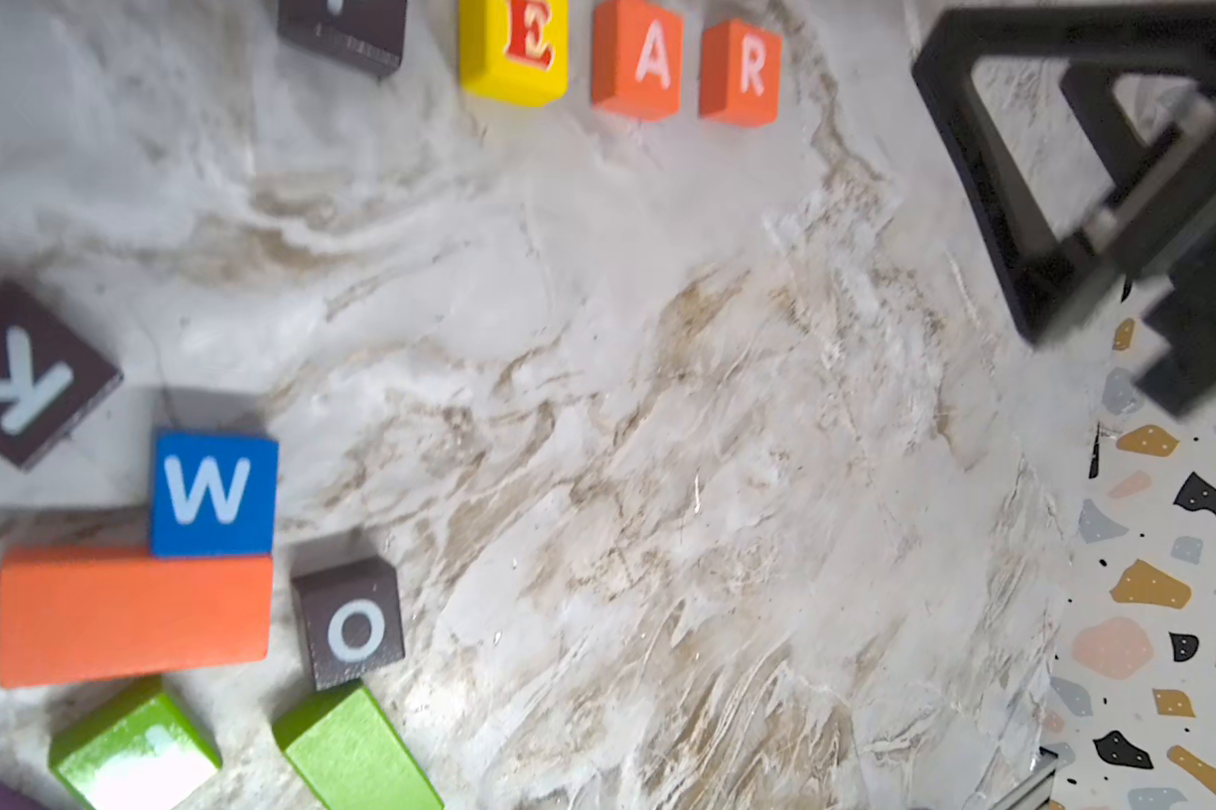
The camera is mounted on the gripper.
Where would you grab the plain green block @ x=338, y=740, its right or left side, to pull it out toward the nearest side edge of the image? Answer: Left
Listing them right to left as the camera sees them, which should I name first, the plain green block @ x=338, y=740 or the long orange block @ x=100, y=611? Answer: The plain green block
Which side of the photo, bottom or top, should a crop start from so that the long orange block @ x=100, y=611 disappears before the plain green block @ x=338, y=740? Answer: Top
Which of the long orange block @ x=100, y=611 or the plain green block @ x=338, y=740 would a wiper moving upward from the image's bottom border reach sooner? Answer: The plain green block
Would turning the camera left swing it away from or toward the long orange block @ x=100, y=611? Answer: Toward
